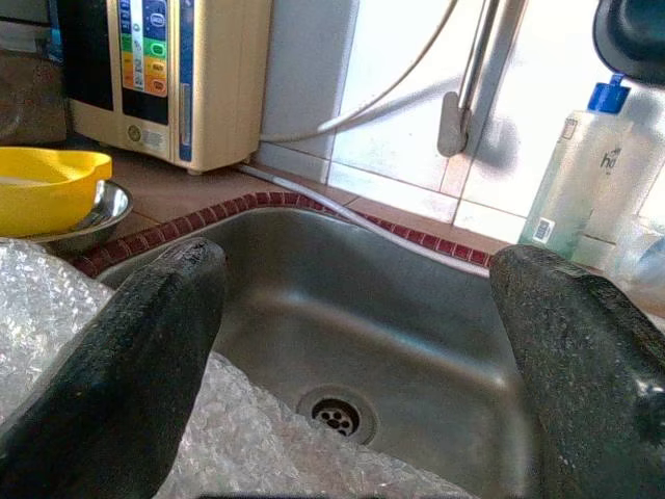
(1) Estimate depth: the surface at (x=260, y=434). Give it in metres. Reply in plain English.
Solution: The range from the camera to the surface at (x=260, y=434) is 0.170 metres.
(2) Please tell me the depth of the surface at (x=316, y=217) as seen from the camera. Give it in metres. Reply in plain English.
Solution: The distance between the lens and the surface at (x=316, y=217) is 0.535 metres.
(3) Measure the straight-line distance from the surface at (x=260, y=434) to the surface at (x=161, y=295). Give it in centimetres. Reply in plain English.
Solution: The real-world distance between the surface at (x=260, y=434) and the surface at (x=161, y=295) is approximately 12.1 centimetres.
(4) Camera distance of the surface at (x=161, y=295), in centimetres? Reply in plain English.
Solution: In this image, the depth of the surface at (x=161, y=295) is roughly 7.0 centimetres.
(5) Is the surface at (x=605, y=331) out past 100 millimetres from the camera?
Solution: no
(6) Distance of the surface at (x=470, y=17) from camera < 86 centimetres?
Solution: yes
